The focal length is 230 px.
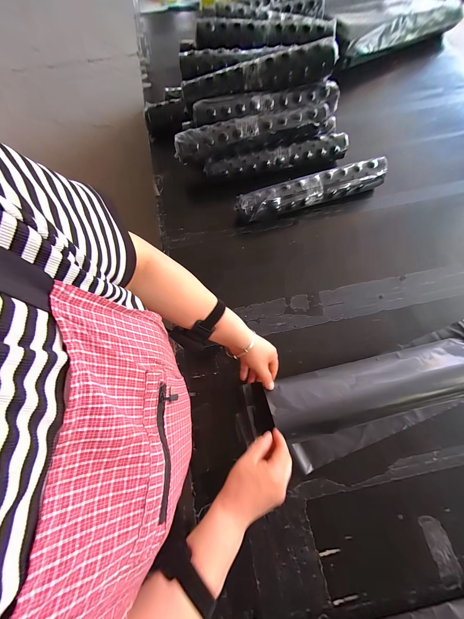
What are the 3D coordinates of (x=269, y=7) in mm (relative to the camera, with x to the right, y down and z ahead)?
(108, -869, 655)

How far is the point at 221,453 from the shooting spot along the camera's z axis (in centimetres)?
46.8

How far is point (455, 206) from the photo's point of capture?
609 millimetres

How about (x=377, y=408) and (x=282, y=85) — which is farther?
(x=282, y=85)

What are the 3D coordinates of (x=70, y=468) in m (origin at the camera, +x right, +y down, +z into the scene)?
(-0.119, 0.117, 0.167)

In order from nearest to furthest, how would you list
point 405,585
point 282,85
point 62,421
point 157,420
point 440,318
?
point 62,421 → point 157,420 → point 405,585 → point 440,318 → point 282,85

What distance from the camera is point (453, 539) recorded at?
0.425 metres

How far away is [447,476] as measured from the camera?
1.486 ft

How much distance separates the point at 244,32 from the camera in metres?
0.623

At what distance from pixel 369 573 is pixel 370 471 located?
16.3cm

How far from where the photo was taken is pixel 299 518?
1.436ft

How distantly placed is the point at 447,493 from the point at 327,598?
0.984 ft

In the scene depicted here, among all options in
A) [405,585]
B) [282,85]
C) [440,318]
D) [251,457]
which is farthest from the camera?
[282,85]

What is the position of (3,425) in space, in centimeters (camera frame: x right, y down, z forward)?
(-13.4, 6.8, 13.3)

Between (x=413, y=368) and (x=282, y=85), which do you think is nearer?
(x=413, y=368)

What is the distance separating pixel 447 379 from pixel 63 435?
0.620m

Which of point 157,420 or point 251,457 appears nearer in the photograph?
point 157,420

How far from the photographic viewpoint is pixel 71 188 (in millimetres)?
236

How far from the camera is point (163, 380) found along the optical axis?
25.7 centimetres

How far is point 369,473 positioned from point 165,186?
103.3cm

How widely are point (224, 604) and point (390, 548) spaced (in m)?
0.318

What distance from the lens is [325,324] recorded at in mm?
552

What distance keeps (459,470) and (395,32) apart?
1233mm
